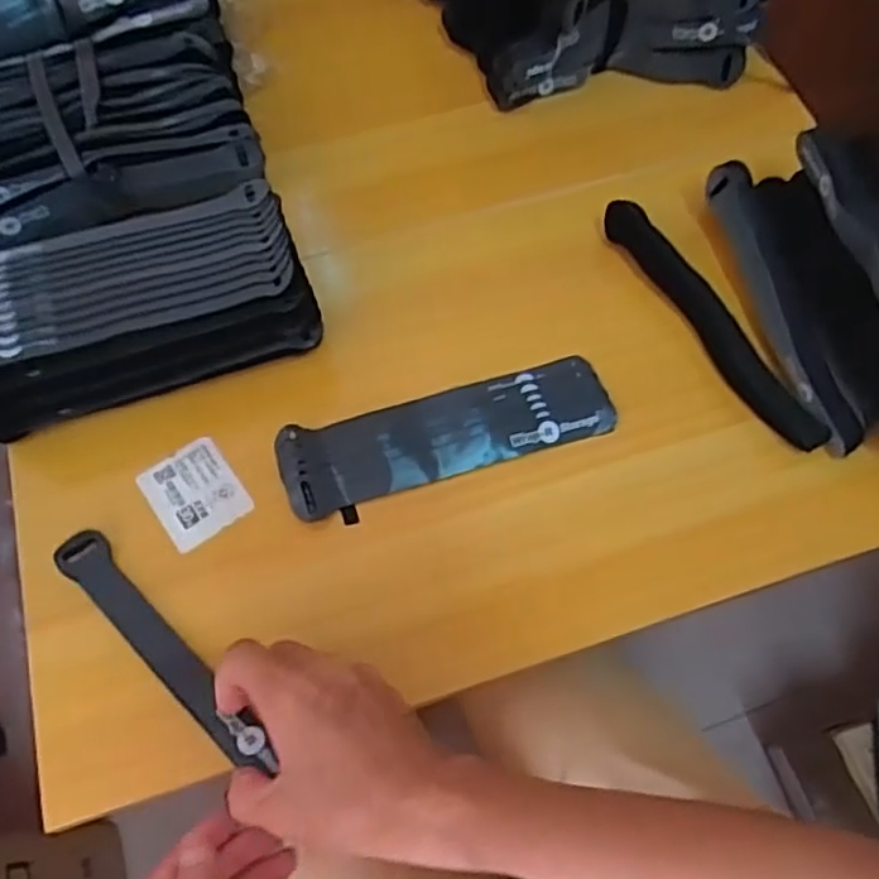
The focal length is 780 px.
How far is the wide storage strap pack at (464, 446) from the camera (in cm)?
46.1
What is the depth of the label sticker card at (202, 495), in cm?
45.5
